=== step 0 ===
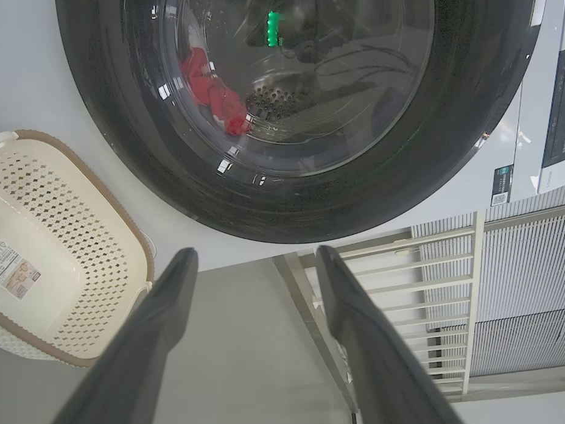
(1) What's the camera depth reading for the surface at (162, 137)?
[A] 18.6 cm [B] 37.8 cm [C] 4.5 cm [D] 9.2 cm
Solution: B
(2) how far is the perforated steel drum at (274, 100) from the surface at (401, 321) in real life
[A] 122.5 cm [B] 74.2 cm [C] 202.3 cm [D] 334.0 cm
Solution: C
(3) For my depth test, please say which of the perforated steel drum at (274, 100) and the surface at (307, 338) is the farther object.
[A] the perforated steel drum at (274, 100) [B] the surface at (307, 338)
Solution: B
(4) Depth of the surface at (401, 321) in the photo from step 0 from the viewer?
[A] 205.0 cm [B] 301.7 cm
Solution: A
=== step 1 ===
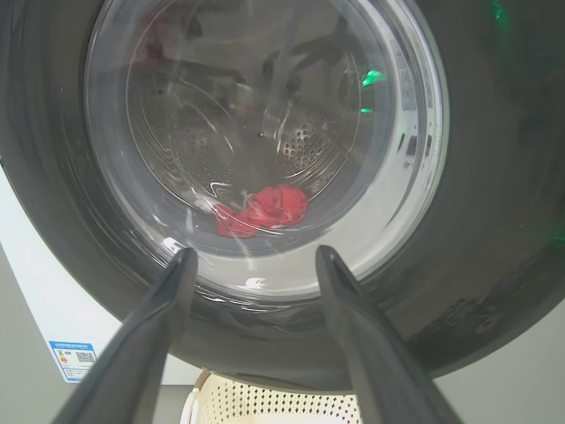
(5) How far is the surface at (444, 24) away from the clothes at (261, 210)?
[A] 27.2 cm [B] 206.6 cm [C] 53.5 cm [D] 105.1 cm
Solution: A
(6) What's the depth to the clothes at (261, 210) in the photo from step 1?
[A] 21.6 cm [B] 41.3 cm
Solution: B
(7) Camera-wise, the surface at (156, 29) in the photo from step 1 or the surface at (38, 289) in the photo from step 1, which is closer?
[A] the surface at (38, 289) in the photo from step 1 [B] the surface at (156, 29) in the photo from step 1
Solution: B
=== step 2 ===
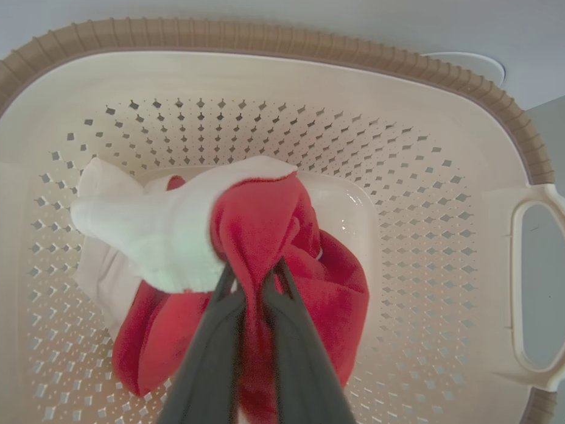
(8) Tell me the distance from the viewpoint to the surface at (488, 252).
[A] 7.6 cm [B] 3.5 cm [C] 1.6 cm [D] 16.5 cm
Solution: D
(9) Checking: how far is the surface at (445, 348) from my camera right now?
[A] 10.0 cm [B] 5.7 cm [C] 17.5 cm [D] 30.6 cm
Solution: C
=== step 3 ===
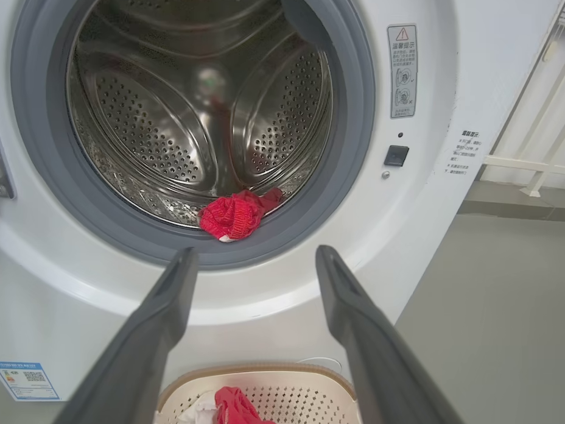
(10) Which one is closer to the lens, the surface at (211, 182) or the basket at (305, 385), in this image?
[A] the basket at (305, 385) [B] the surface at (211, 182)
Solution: A
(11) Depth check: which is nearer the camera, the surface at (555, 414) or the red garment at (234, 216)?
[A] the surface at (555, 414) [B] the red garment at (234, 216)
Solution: B
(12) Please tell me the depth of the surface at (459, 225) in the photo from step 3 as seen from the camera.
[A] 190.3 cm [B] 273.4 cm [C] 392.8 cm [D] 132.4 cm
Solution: D
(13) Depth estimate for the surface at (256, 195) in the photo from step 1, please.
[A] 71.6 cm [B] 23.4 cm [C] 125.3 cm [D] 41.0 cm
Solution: D
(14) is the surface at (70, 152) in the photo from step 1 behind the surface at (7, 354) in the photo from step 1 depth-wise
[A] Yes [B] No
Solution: B
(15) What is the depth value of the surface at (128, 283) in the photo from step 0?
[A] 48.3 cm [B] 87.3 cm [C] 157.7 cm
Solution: A
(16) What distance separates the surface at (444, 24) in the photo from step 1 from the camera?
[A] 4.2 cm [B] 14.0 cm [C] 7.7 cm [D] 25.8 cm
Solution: D
